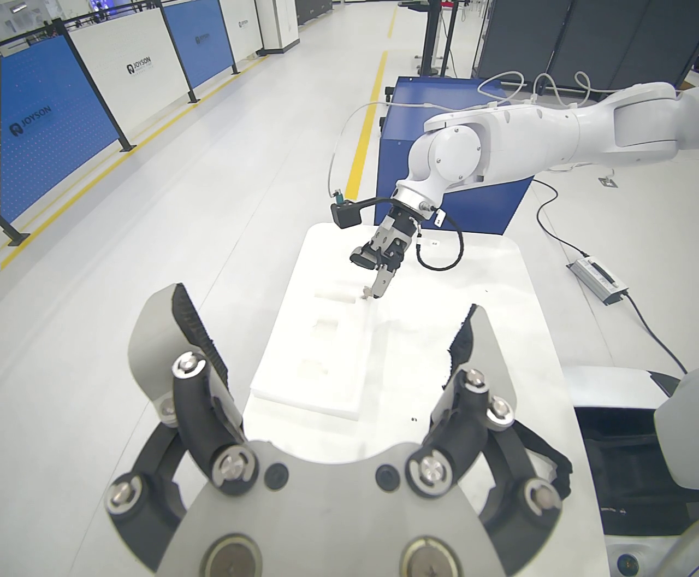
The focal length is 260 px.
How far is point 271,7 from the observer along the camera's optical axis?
14.469 ft

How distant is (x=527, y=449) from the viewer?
415 millimetres

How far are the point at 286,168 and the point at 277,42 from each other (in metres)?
4.67

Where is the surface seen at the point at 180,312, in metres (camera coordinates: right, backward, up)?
(-0.057, -0.095, -0.007)

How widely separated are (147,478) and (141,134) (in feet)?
13.48

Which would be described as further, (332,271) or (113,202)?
(113,202)

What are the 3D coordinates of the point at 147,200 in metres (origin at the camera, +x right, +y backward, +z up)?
(-1.527, -2.071, 0.758)

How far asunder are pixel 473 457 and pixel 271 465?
0.05 meters

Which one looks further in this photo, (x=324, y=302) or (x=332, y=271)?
(x=332, y=271)

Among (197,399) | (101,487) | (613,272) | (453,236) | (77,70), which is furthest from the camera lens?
(77,70)

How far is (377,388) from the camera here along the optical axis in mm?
495

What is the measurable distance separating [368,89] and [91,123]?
311.3cm

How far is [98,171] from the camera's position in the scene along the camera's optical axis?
2.50 m

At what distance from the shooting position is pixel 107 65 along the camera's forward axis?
2.28 m

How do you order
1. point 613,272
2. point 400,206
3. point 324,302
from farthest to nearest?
point 613,272, point 324,302, point 400,206

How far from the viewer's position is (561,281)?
1394 millimetres

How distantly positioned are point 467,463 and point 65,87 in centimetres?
350.7

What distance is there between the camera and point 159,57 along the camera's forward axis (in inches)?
111.82

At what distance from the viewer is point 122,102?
2.53 meters

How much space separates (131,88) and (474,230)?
3.76m

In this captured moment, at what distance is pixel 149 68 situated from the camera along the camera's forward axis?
107.95 inches

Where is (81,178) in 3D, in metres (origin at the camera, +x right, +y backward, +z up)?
(-2.490, -2.395, 1.128)

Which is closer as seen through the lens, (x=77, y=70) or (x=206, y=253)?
(x=206, y=253)
